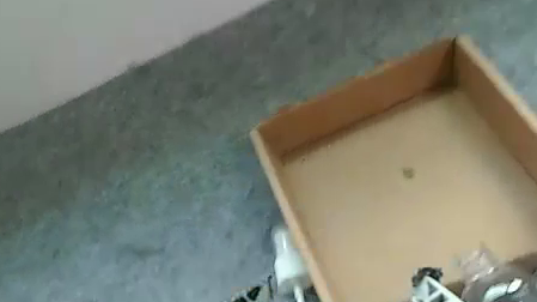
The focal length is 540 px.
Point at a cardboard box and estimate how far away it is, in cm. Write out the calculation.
Pixel: (420, 162)
Edge pixels: (382, 67), (462, 254)
Size in the image = √((462 − 382)² + (254 − 67)²) = 203 px
True size ≈ 13.2 cm
Distance = focal length × true size ÷ size in the image = 540 × 13.2 ÷ 203 = 35.1 cm
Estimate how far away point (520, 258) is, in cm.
27.7
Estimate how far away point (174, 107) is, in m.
0.447
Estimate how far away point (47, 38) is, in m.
0.435
